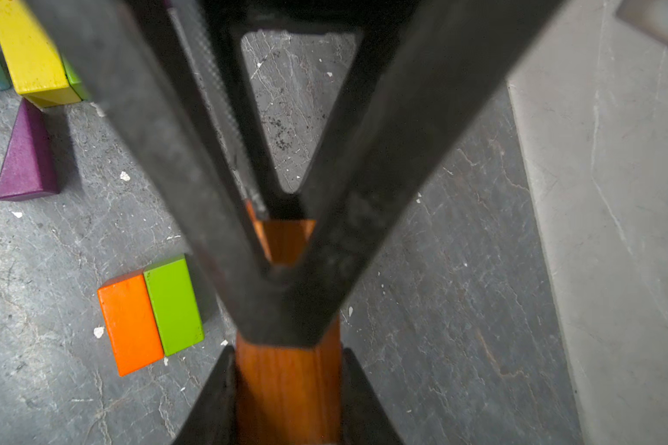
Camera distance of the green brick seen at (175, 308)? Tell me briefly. Maybe 212 mm.
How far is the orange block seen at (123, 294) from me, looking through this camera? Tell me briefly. Looks like 200 mm.
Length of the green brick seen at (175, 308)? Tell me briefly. Looks like 60 mm.
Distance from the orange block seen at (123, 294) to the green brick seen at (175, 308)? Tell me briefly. About 36 mm.
